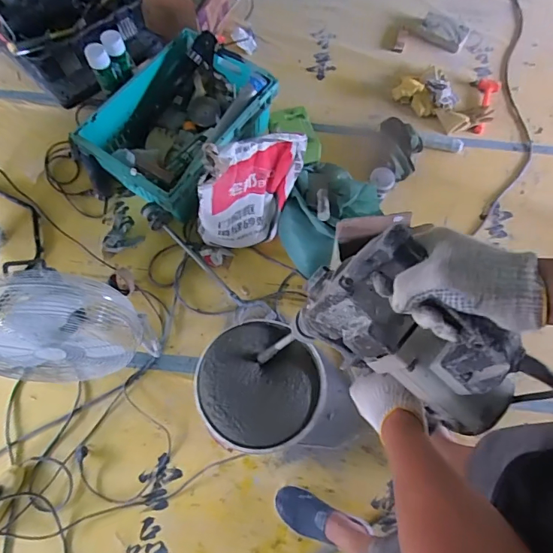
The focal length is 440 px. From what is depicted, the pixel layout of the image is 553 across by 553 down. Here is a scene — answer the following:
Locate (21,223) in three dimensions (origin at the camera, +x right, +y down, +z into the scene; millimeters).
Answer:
(-862, -179, 1481)

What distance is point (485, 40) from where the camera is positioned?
1.78m

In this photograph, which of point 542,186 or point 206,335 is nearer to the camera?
point 206,335

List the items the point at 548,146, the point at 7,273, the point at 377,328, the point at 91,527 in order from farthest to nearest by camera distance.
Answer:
the point at 548,146 → the point at 91,527 → the point at 7,273 → the point at 377,328

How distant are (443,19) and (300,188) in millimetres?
1012

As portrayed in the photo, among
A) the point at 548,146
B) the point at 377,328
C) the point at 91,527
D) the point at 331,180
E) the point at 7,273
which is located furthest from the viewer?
the point at 548,146

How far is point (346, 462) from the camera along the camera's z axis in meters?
1.29

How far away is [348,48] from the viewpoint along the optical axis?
5.819ft

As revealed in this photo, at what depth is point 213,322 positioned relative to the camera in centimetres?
140.2

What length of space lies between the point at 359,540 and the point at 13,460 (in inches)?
37.41

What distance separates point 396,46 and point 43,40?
1325 millimetres

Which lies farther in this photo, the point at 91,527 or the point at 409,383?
the point at 91,527

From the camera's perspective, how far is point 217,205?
1173mm

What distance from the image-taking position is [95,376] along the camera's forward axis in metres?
1.30

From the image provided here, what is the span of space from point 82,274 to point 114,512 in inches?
28.22

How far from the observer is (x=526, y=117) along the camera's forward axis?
5.441ft

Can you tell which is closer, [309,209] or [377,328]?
[377,328]

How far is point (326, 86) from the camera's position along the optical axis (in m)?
1.74

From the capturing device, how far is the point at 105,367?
1301 millimetres

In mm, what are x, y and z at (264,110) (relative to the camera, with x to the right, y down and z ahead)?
(-40, -575, 1513)

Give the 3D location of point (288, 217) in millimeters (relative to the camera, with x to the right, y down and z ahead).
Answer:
(38, -183, 1361)

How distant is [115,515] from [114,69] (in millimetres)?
1381

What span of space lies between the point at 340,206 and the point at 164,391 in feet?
2.54
